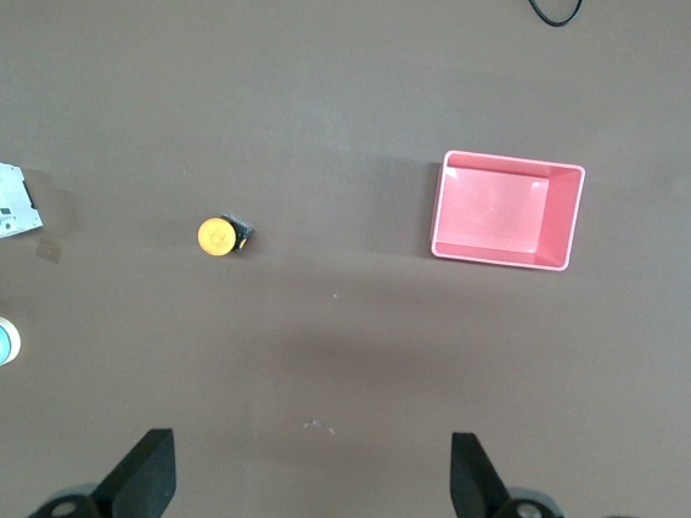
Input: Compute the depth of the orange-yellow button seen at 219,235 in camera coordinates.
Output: 48.7 centimetres
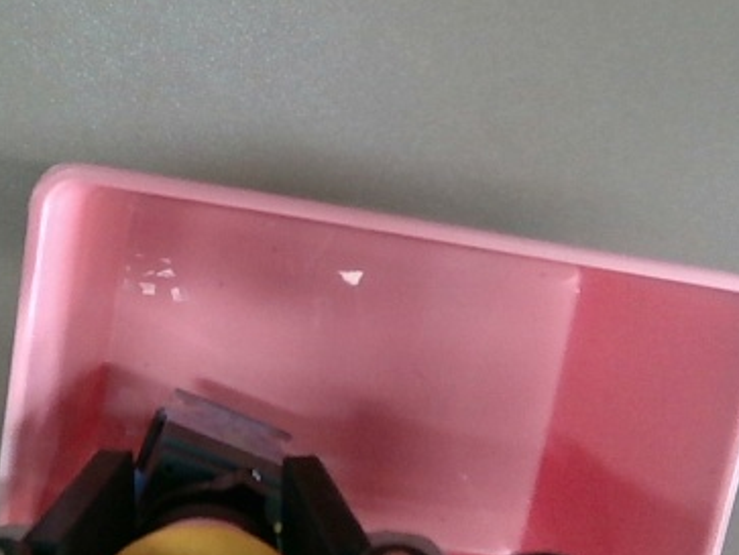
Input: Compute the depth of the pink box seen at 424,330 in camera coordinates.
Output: 22.5 centimetres
